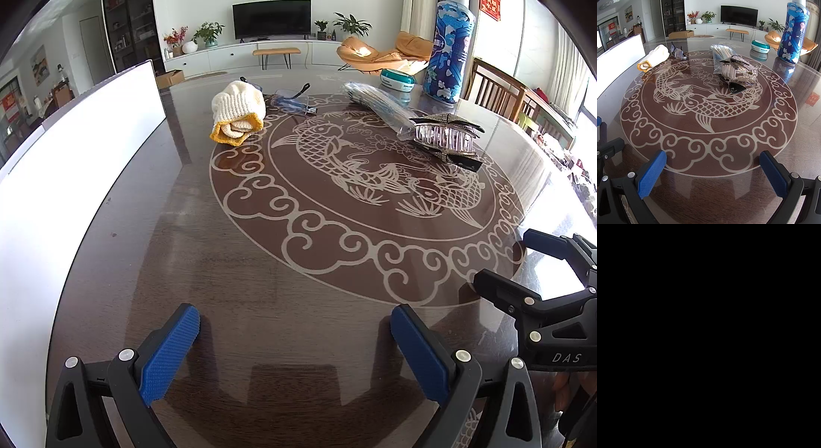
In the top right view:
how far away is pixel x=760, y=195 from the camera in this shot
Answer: About 79 millimetres from the camera.
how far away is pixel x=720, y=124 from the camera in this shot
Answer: About 137 millimetres from the camera.
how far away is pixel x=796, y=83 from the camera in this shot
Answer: About 206 millimetres from the camera.
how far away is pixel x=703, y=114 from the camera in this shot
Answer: About 147 millimetres from the camera.
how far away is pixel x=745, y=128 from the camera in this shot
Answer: About 132 millimetres from the camera.
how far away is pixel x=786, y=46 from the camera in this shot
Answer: About 253 millimetres from the camera.
